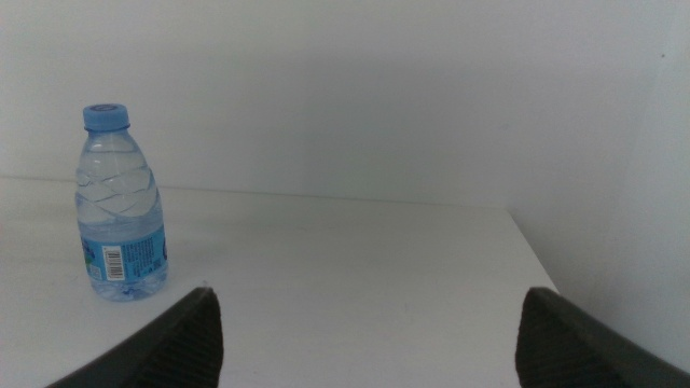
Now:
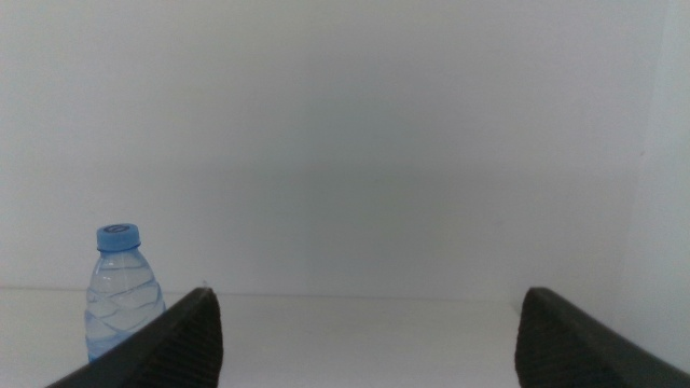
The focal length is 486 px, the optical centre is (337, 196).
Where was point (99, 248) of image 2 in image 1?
[86, 127]
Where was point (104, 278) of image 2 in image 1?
[93, 161]
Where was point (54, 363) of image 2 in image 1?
[49, 250]
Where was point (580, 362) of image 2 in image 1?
on the gripper
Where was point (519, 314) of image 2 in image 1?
[516, 220]
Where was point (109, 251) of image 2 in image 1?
[97, 131]
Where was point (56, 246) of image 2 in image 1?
[46, 136]
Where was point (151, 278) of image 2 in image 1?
[143, 164]
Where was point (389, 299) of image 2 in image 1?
[387, 202]
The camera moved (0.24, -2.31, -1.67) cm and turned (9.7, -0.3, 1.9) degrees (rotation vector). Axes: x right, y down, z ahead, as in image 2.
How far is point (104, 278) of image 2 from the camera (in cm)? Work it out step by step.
In image 1: (93, 161)
Lens distortion: small
Corrected for the turn = (93, 161) rotated by (-9.7, 0.3, -1.9) degrees = (96, 252)
Parallax in y = 252 - 278 = -26 px
Pixels from centre = 252 - 196 = 56 px
Depth = (focal length · move down - pixels from centre · move ahead) / parallax = (486 · (-2.31) - 56 · (-1.67)) / (-26) = (-1122.66 - (-93.52)) / (-26) = -1029.14 / (-26) = 39.6 cm
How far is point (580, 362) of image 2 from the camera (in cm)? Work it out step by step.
In image 1: it moves with the camera, so can't triangulate
Estimated depth ≈ 9.1 cm
